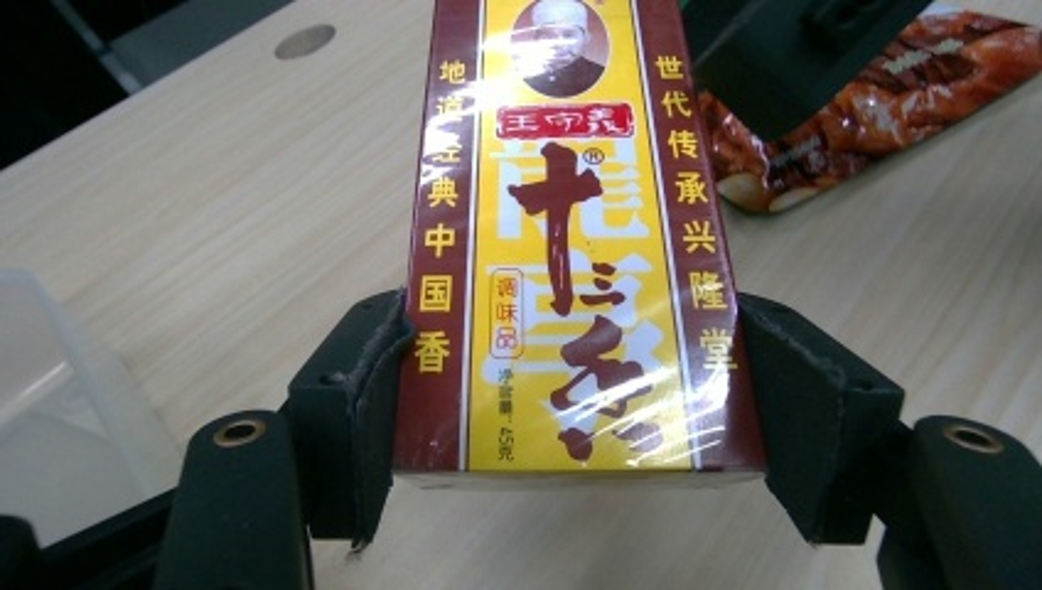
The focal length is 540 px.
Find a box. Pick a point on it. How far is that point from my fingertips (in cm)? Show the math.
Where the fingertips would meet: at (566, 330), depth ≈ 11.4 cm
Box: at (576, 374), depth ≈ 7.7 cm
Ahead = object depth - fingertip depth = 7.7 - 11.4 = -3.7 cm
Right of the fingertips ≈ -0.2 cm
Down from the fingertips ≈ 0.4 cm
Distance = √(ahead² + right² + down²) = √((-3.7)² + (-0.2)² + 0.4²) = 3.7 cm
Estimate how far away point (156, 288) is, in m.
0.264
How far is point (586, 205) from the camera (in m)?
0.088
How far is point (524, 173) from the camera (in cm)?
9.1
